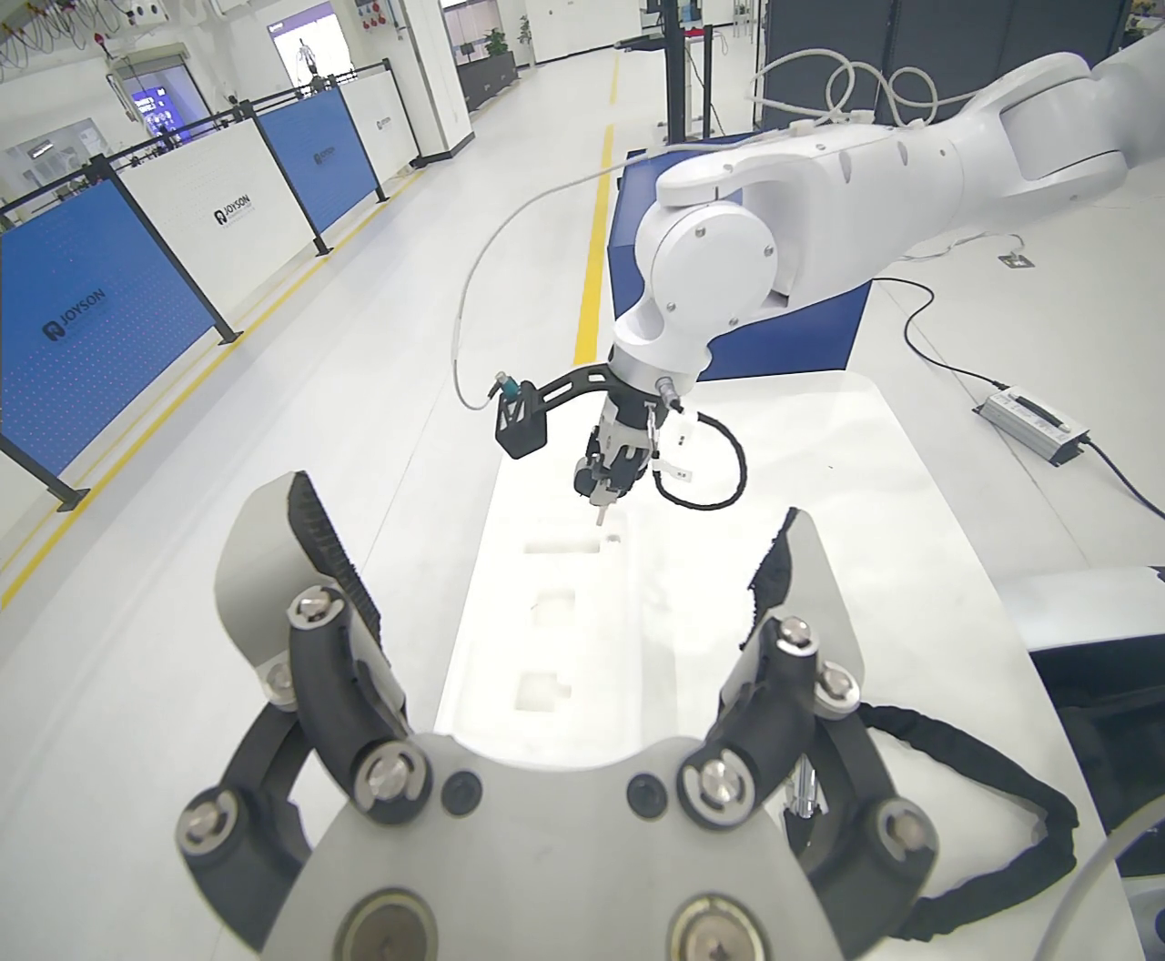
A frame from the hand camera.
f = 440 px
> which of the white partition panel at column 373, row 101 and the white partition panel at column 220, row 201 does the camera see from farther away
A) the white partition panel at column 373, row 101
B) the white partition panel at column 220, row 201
A) the white partition panel at column 373, row 101
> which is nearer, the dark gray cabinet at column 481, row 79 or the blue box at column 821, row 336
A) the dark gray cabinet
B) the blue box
B) the blue box
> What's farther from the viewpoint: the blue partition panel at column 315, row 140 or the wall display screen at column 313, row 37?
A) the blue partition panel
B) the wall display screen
B) the wall display screen
